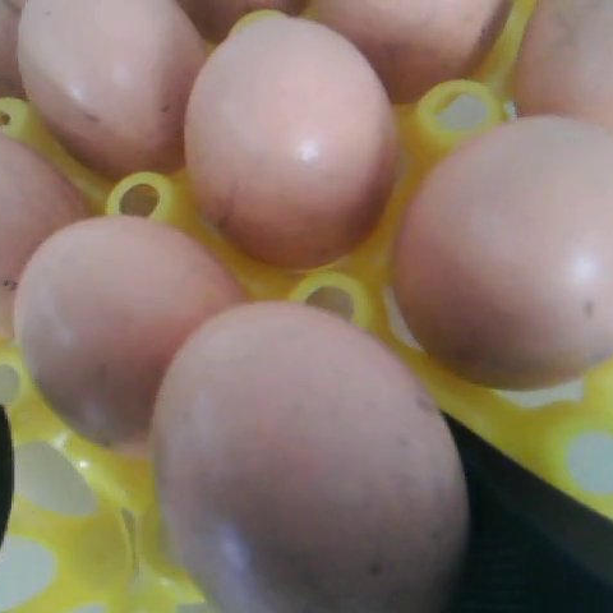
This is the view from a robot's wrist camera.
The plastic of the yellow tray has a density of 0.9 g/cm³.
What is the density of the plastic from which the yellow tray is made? 0.9 g/cm³
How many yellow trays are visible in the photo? One tray
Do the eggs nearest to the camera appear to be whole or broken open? The eggs nearest to the camera appear to be whole.
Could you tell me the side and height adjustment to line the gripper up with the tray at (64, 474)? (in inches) left: 1.2; down: 0.6
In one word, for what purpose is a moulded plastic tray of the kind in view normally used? Storage
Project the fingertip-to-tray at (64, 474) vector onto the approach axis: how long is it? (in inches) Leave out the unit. 0.5
